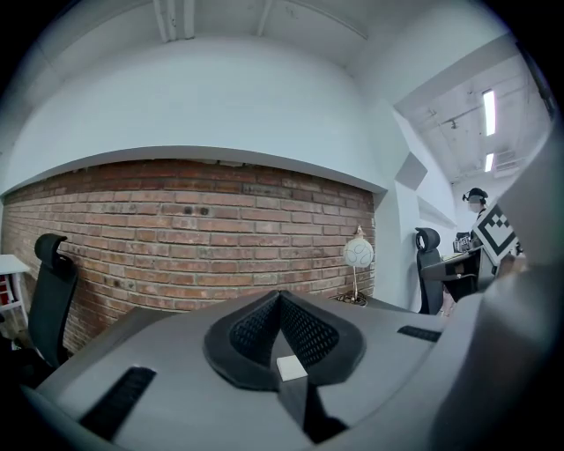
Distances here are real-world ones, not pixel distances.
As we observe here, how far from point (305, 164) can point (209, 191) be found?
432mm

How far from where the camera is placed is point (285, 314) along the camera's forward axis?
0.094 metres

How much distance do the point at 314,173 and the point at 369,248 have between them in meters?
0.428

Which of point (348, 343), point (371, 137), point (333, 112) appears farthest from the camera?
point (371, 137)

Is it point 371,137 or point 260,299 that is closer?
point 260,299

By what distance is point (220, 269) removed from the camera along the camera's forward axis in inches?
20.43

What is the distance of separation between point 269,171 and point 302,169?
0.525 ft

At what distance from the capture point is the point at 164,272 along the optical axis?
1.448 ft

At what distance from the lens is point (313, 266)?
2.131ft

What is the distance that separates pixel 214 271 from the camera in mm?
510

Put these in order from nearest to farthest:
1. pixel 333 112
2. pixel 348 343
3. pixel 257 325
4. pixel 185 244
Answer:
pixel 348 343 < pixel 257 325 < pixel 185 244 < pixel 333 112

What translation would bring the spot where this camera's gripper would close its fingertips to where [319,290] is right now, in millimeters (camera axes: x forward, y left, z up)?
(542, -205, -282)

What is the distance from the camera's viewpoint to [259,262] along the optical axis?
0.571 metres

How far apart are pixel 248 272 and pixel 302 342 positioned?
0.520 m

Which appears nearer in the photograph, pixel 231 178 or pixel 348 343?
pixel 348 343

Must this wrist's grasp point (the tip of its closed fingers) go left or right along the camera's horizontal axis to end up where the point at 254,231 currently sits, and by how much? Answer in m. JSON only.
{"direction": "left", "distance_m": 0.118}

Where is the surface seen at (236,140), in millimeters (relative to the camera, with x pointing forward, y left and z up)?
(440, 162, 329)

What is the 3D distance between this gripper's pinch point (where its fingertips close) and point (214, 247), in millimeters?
497

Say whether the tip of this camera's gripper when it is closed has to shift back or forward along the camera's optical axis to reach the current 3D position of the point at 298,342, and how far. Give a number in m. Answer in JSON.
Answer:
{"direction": "back", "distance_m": 0.033}

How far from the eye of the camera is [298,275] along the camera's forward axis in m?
0.621

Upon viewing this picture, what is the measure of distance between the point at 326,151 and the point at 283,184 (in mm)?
267

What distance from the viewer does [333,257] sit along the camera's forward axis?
0.691m

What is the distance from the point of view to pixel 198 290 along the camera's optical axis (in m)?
0.482

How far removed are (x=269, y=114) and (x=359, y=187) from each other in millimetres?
640

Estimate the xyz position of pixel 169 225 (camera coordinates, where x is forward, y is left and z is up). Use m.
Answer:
(0.466, 0.459, 0.009)

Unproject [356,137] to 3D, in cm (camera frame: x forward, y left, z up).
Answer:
(66.5, -47.7, 55.3)
